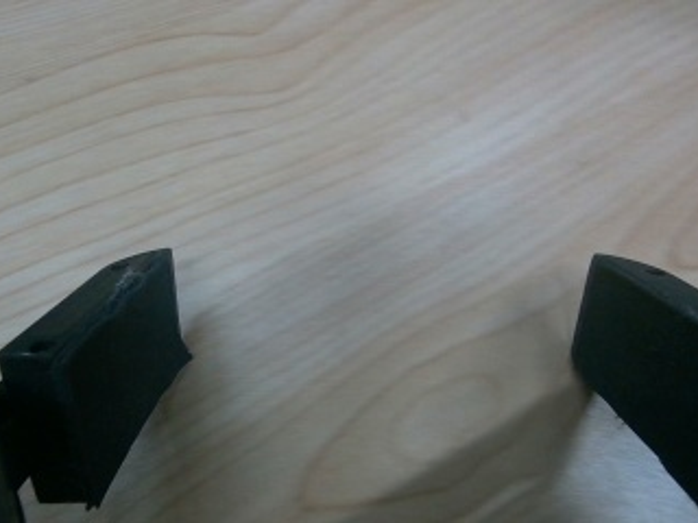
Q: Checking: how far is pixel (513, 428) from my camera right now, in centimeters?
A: About 9.4 centimeters.
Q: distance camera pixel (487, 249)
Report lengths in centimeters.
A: About 11.1 centimeters.
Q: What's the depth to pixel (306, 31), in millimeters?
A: About 141 millimeters.
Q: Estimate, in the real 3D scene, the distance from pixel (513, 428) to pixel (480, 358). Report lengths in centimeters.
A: About 1.5 centimeters.
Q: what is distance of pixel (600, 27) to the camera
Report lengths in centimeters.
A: About 14.7 centimeters.
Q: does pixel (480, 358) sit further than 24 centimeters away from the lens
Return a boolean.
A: False
